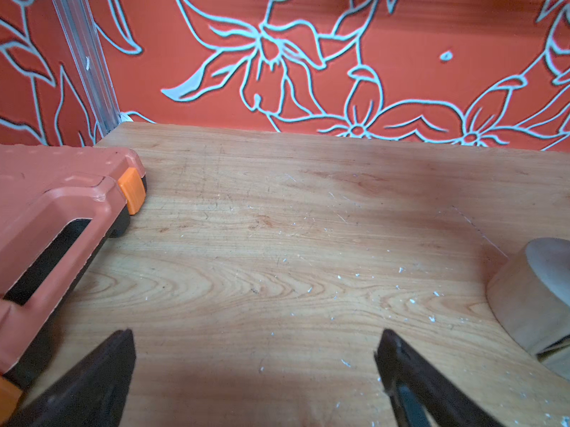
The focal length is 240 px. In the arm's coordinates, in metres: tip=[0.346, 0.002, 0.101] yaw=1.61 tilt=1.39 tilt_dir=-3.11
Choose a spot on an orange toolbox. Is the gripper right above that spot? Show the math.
Orange toolbox: at (16, 211)
Spot straight below the gripper: (252, 415)
Error right in the image ≈ -0.192 m
Error up in the image ≈ 0.107 m
Image right, in the arm's axes = (cos(yaw), sin(yaw)) = (cos(1.61), sin(1.61)) = (-0.039, 0.999)
Image up, in the arm's axes = (-sin(yaw), cos(yaw)) = (-0.999, -0.039)
Move = error right × image right + error up × image up = -0.192 × (-0.039, 0.999) + 0.107 × (-0.999, -0.039) = (-0.099, -0.196) m
Target = tip + move = (0.346, 0.002) + (-0.099, -0.196) = (0.247, -0.194) m
Length of the move = √((-0.099)² + (-0.196)²) = 0.220 m
Lined up (within 0.02 m)? 0.220 ≥ 0.02, so no
